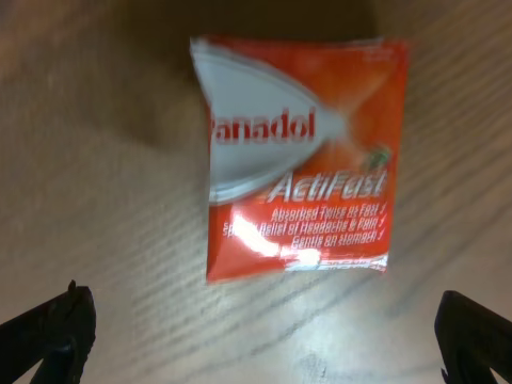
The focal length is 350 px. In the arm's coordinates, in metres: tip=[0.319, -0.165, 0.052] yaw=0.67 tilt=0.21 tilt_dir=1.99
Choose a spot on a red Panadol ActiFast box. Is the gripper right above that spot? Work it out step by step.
Red Panadol ActiFast box: at (294, 160)
Going straight down, the gripper lands at: (260, 270)
Offset right in the image ≈ 0.011 m
Offset up in the image ≈ 0.040 m
Image right, in the arm's axes = (cos(yaw), sin(yaw)) = (cos(0.67), sin(0.67)) = (0.784, 0.621)
Image up, in the arm's axes = (-sin(yaw), cos(yaw)) = (-0.621, 0.784)
Move = offset right × image right + offset up × image up = 0.011 × (0.784, 0.621) + 0.040 × (-0.621, 0.784) = (-0.016, 0.038) m
New position = tip + move = (0.319, -0.165) + (-0.016, 0.038) = (0.303, -0.127) m
Length of the move = √((-0.016)² + 0.038²) = 0.041 m
Lined up (within 0.02 m)? 0.041 ≥ 0.02, so no
